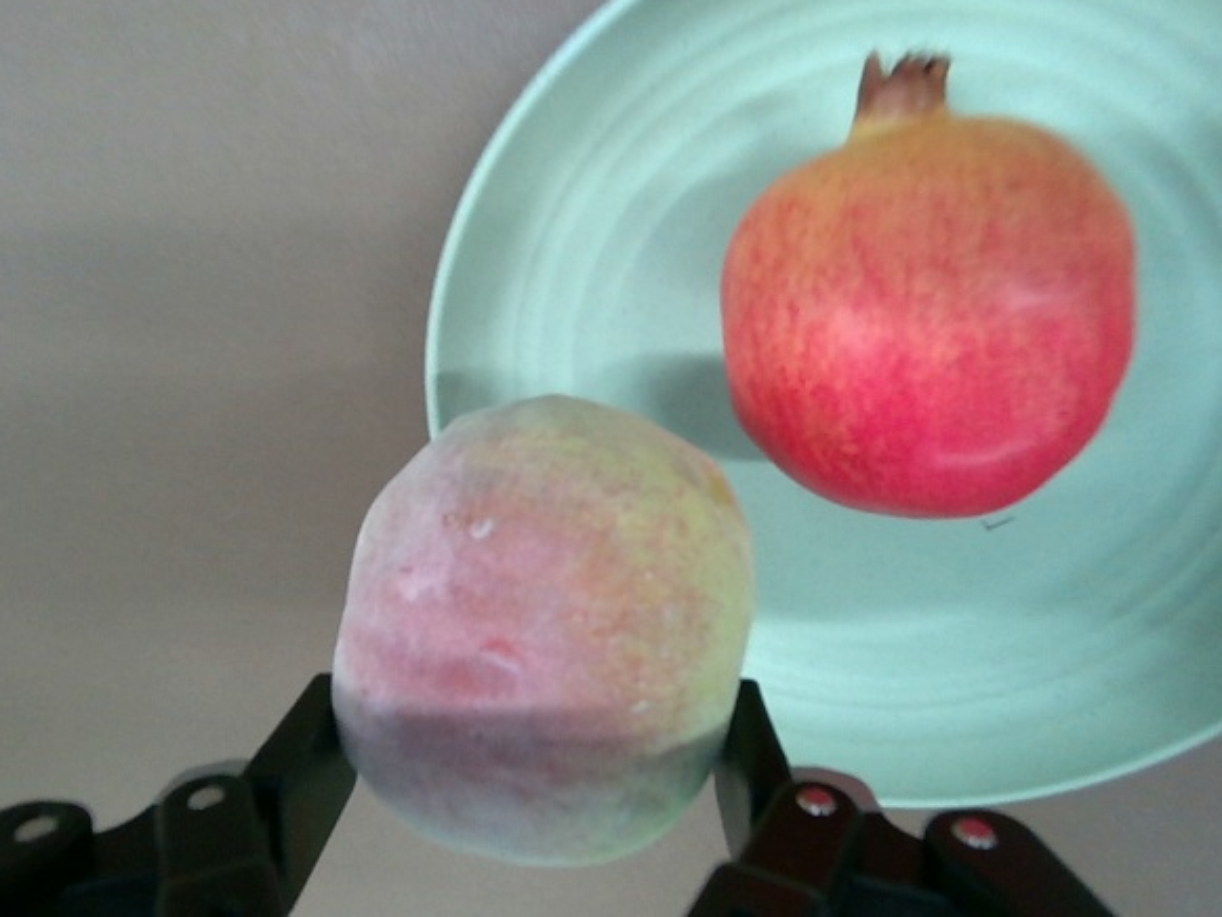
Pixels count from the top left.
Question: If the green plate located at [1048, 644] marks the destination, how far should the peach located at [550, 613] travel left/right, up/down and forward/back as the camera sees it?
Options: right by 13.1 cm, then up by 3.4 cm, then forward by 10.2 cm | right by 13.1 cm, then down by 3.4 cm, then forward by 10.2 cm | left by 13.1 cm, then down by 3.4 cm, then forward by 10.2 cm | left by 13.1 cm, then up by 3.4 cm, then forward by 10.2 cm
Answer: right by 13.1 cm, then down by 3.4 cm, then forward by 10.2 cm

Question: Is the peach thinner than 9.7 cm in width?
Options: Yes | No
Answer: Yes

